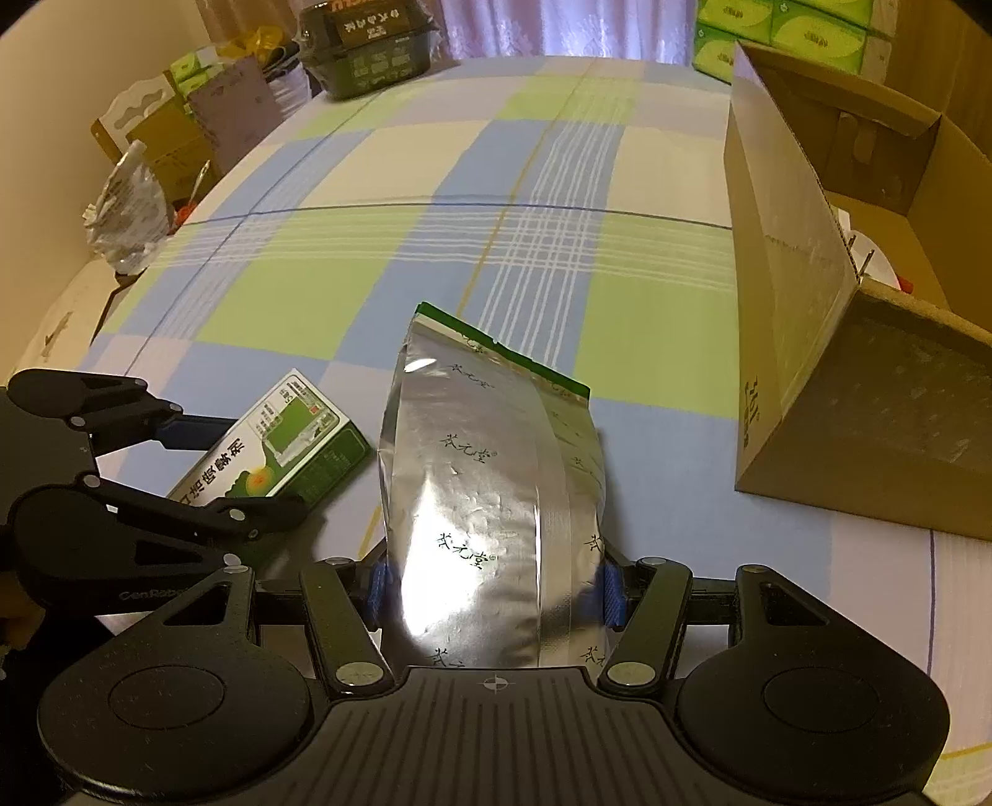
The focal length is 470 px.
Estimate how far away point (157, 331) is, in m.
0.332
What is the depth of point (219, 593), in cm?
7.6
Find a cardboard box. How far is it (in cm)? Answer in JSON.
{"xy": [866, 384], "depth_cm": 11.3}
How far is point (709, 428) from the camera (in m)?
0.217
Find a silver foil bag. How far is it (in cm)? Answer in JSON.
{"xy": [490, 457], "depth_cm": 11.9}
